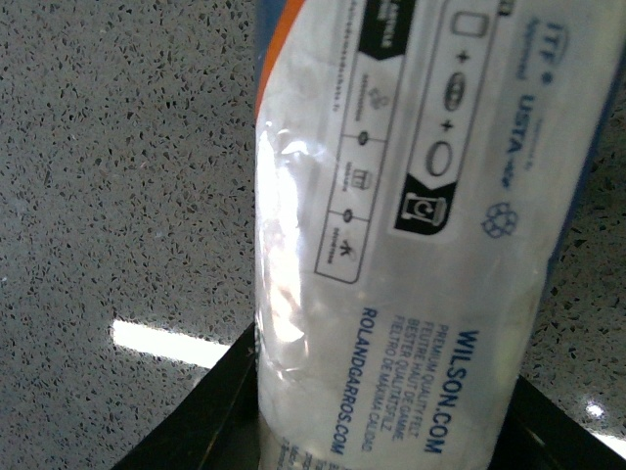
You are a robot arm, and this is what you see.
How much is the distance from pixel [378, 381] to pixel [229, 109]? (Unit: millimeters) Leave out the unit.

110

How far away from the viewer does pixel [229, 109] sit? (Unit: millimeters) Leave out the unit.

138

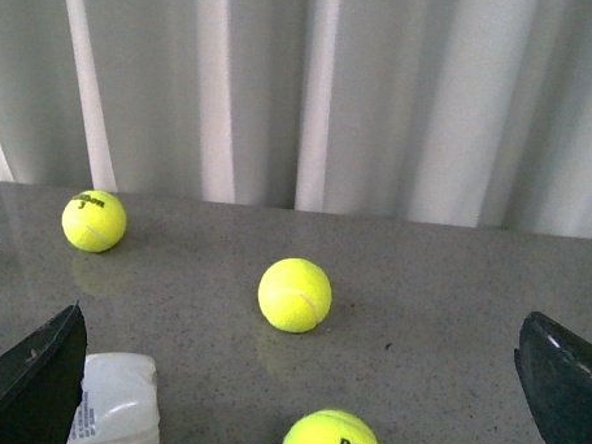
How much is the distance from pixel [375, 43] to pixel [338, 90]? (Unit: millimeters) Leave out the unit.

63

How far away from the viewer does pixel [374, 204] sit? (Unit: millimeters) Leave out the unit.

700

